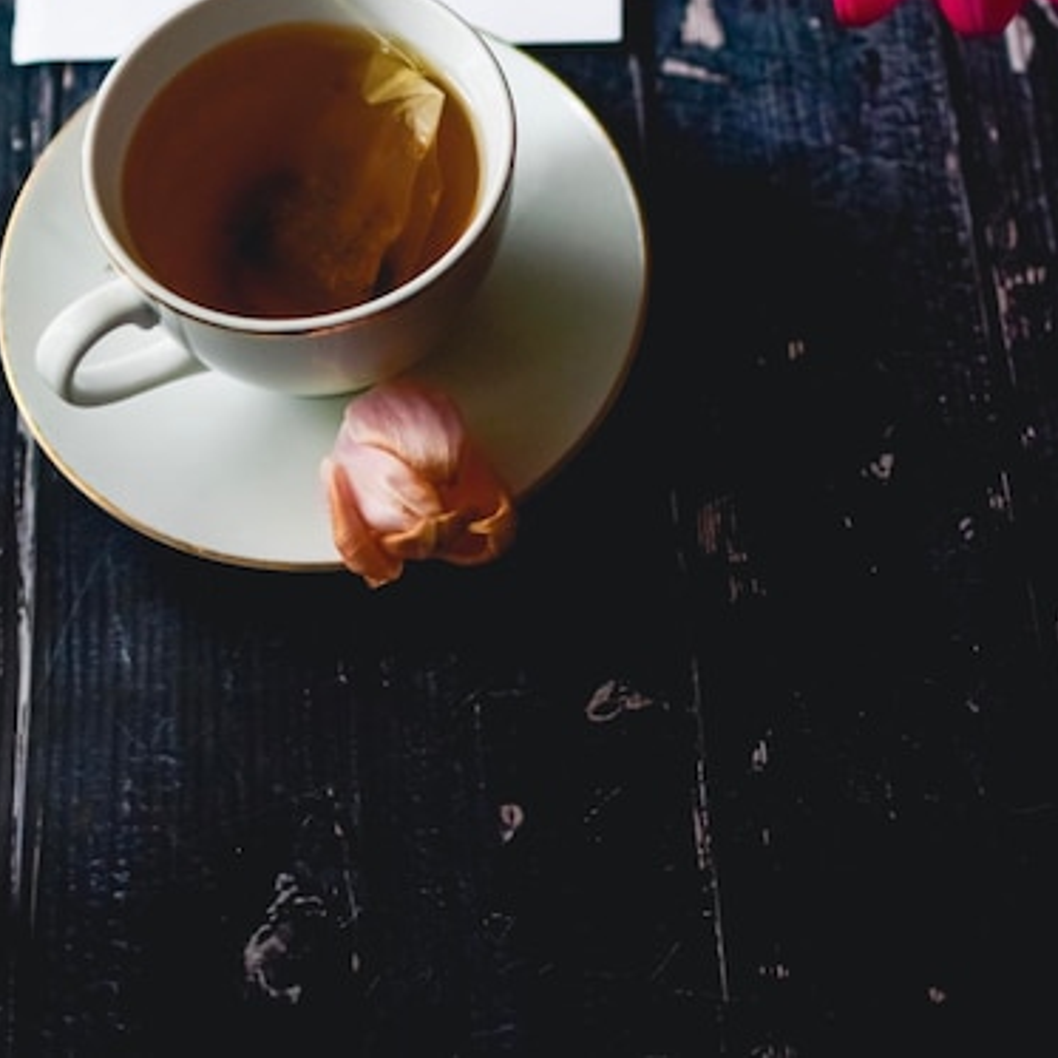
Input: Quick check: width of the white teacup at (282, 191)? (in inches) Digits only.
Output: 3.5
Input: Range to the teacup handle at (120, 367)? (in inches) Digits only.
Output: 27.0
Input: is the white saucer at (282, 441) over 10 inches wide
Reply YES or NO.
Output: NO
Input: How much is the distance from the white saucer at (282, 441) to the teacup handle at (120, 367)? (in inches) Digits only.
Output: 1.5
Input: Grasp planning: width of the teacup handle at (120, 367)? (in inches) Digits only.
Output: 1.2
